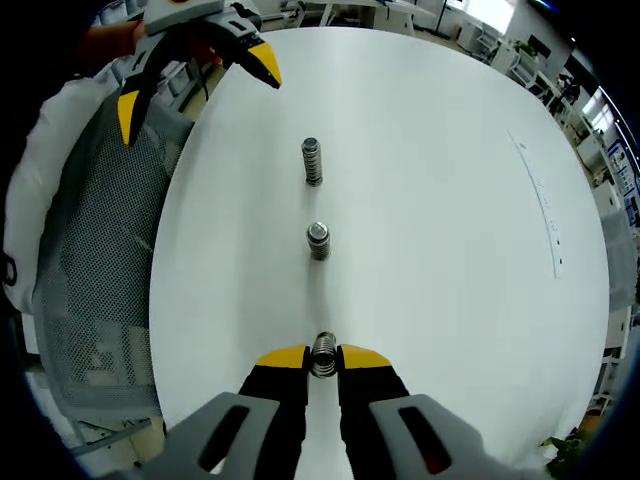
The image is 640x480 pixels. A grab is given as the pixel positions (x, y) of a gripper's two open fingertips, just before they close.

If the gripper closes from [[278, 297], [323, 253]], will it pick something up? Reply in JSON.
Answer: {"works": false, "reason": "finger_hits_object"}

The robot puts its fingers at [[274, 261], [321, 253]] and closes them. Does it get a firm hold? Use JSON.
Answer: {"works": false, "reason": "finger_hits_object"}

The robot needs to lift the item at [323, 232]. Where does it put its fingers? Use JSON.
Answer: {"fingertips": [[295, 249], [342, 242]]}

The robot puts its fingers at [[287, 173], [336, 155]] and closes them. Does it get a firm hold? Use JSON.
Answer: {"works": true}

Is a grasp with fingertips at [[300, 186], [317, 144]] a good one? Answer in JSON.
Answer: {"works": true}

